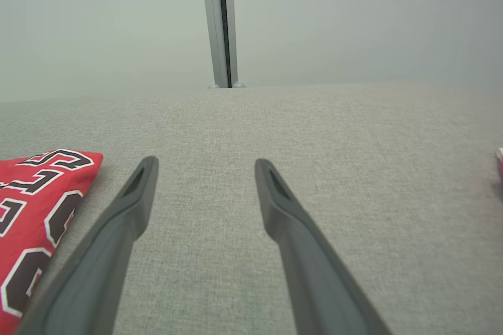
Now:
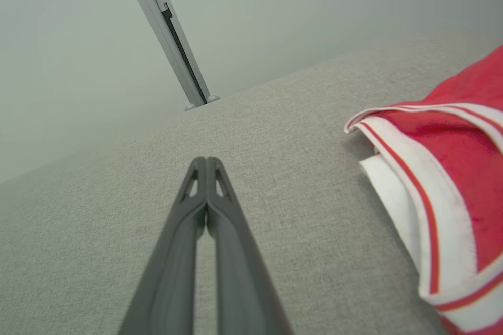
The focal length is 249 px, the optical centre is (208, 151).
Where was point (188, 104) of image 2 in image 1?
[212, 83]
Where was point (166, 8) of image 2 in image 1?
out of view
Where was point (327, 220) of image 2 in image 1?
[373, 246]
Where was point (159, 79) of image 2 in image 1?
[192, 49]
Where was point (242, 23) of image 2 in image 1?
[297, 19]
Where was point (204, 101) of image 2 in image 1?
[229, 86]
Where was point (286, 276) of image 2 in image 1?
hidden
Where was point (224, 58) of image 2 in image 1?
[265, 49]
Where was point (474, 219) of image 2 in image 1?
out of view
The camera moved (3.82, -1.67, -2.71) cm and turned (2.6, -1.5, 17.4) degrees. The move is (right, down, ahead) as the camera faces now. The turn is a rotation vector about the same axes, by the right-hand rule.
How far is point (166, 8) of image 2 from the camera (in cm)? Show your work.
Match in image 1: out of view, so can't triangulate
Depth ≈ 58.7 cm
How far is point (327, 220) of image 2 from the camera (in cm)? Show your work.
Match in image 1: (373, 246)
Lens distortion: small
Without the rotation = (373, 246) rotated by (-2.6, 1.5, -17.4) degrees = (408, 204)
Shift in x = 408 - 327 = 81 px
Pixels from centre = 408 - 208 = 200 px
Depth = (focal length × move right - pixels from centre × move ahead) / shift = (249 × 3.82 - 200 × (-2.71)) / 81 = (951.18 - (-542)) / 81 = 1493.18 / 81 = 18.4 cm
